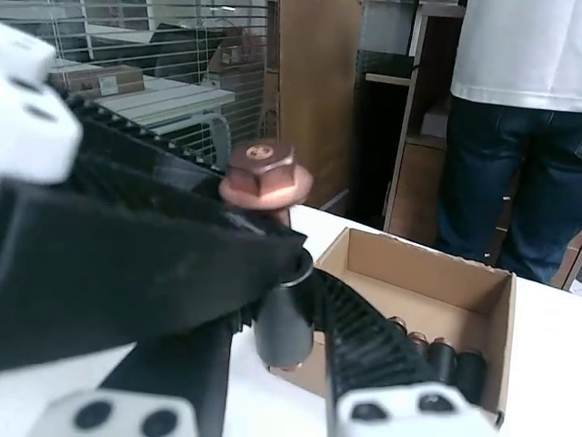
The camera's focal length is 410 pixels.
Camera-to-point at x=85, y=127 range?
approx. 9.5 cm
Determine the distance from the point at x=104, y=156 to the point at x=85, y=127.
approx. 0.8 cm
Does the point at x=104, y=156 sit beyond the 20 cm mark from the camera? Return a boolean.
false
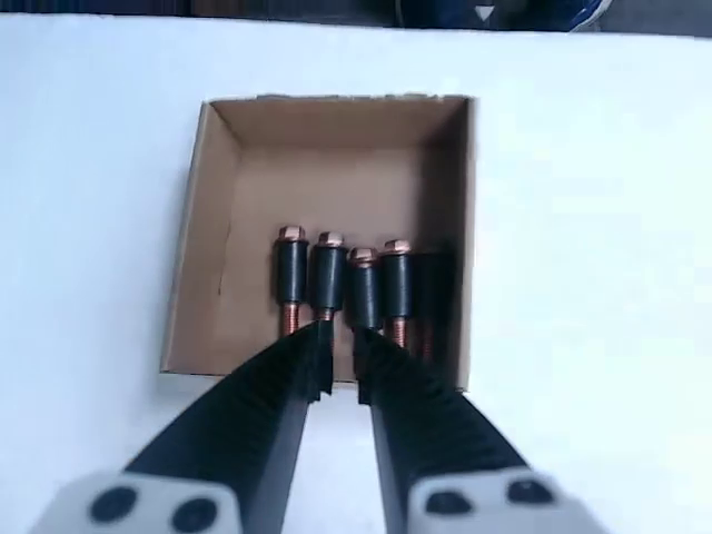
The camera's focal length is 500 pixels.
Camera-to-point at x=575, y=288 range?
approx. 28.6 cm
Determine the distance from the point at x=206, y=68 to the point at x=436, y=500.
approx. 35.8 cm
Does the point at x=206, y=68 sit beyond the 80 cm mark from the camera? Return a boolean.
false
